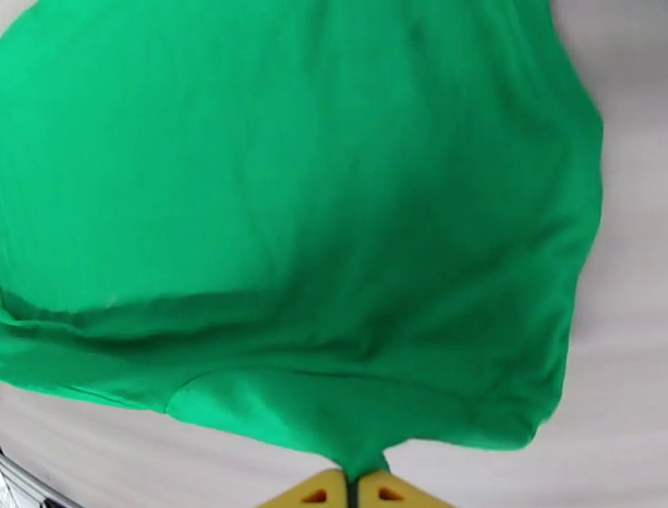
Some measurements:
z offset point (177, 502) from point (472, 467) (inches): 5
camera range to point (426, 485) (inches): 10
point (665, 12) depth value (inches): 6
